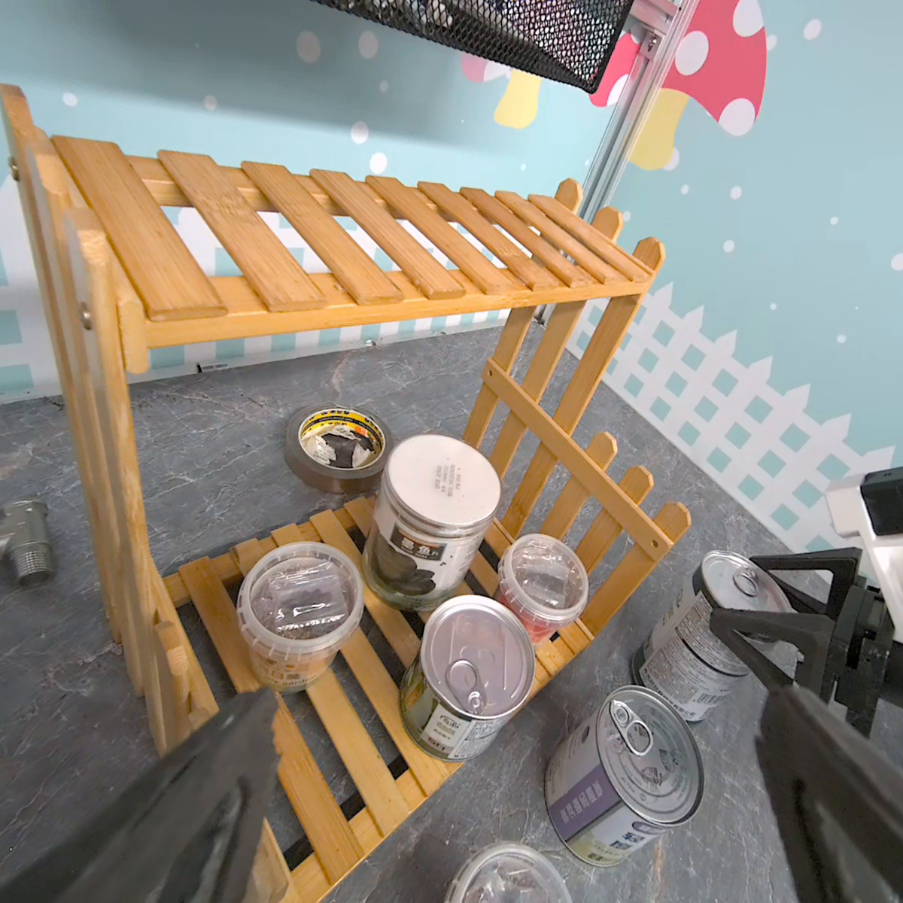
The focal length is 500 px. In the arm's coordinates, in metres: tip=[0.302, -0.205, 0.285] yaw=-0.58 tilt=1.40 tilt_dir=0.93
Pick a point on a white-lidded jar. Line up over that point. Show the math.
White-lidded jar: at (302, 594)
Going straight down, the gripper lands: below the image
Error right in the image: about -0.069 m
Error up in the image: about 0.141 m
Image right, in the arm's axes = (cos(yaw), sin(yaw)) = (cos(-0.58), sin(-0.58)) = (0.836, -0.548)
Image up, in the arm's axes = (-sin(yaw), cos(yaw)) = (0.548, 0.836)
Move = error right * image right + error up * image up = -0.069 * (0.836, -0.548) + 0.141 * (0.548, 0.836) = (0.020, 0.156) m
New position = tip + move = (0.302, -0.205) + (0.020, 0.156) = (0.322, -0.049) m
Distance to move = sqrt(0.020^2 + 0.156^2) = 0.157 m
Already lined up (within 0.02 m)? 0.157 >= 0.02, so no
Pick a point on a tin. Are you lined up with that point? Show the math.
Tin: at (622, 773)
Going straight down, the gripper lands: below the image
Error right in the image: about 0.137 m
Error up in the image: about 0.080 m
Image right, in the arm's axes = (cos(yaw), sin(yaw)) = (cos(-0.58), sin(-0.58)) = (0.836, -0.548)
Image up, in the arm's axes = (-sin(yaw), cos(yaw)) = (0.548, 0.836)
Move = error right * image right + error up * image up = 0.137 * (0.836, -0.548) + 0.080 * (0.548, 0.836) = (0.158, -0.008) m
New position = tip + move = (0.302, -0.205) + (0.158, -0.008) = (0.460, -0.213) m
Distance to move = sqrt(0.158^2 + (-0.008)^2) = 0.158 m
Lined up (within 0.02 m)? 0.158 >= 0.02, so no
